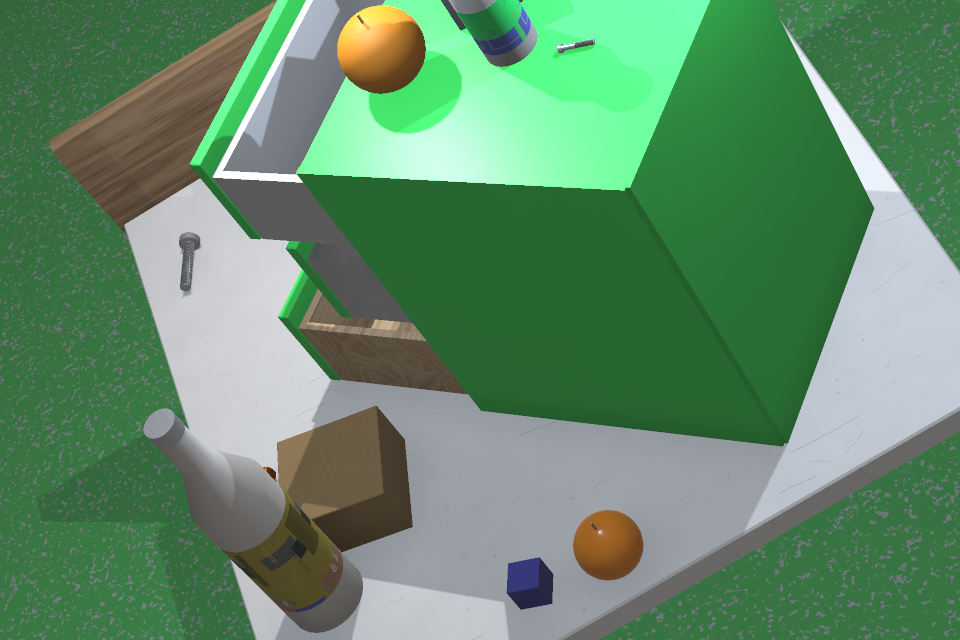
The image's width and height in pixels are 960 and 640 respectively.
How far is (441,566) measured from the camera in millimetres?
2109

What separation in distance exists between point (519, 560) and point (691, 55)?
1.677 feet

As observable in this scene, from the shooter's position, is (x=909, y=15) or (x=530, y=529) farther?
(x=909, y=15)

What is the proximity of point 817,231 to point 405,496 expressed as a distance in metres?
0.46

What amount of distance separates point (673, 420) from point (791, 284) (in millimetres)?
165

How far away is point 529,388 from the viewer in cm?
211.7

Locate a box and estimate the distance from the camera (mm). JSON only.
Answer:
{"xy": [349, 478], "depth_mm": 2135}

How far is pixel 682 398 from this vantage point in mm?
2017

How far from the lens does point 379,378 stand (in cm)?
225.5

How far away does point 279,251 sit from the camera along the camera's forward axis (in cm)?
245.4

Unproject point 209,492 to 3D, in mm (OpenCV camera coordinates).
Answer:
(-232, 148, 1975)

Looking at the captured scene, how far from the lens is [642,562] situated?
2.01 meters

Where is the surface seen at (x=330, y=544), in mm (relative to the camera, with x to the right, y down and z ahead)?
(-136, 204, 2097)

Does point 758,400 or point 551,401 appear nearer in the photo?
point 758,400

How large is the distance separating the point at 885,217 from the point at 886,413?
218mm

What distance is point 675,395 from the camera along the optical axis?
2017 mm

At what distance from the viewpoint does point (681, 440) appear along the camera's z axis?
2074 millimetres

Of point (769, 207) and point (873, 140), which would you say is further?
point (873, 140)
